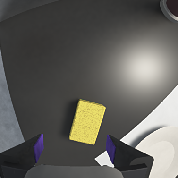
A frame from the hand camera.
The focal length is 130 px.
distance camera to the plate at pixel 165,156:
33.4 cm
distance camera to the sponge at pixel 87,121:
27.1 cm
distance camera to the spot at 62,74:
30.2 cm
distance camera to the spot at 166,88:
32.8 cm
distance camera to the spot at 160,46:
32.2 cm
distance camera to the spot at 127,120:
32.0 cm
